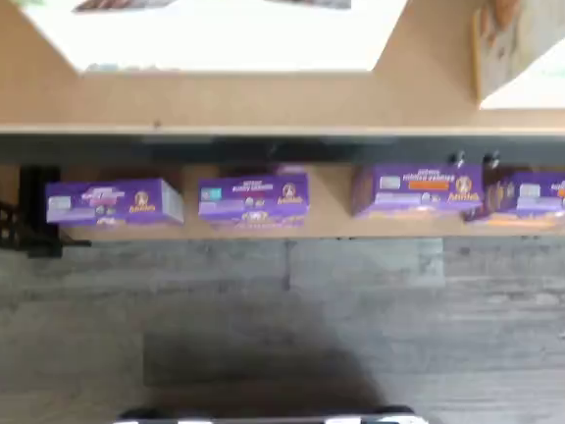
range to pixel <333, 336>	989 mm
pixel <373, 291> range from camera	998 mm
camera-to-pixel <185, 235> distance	944 mm
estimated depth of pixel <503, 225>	917 mm
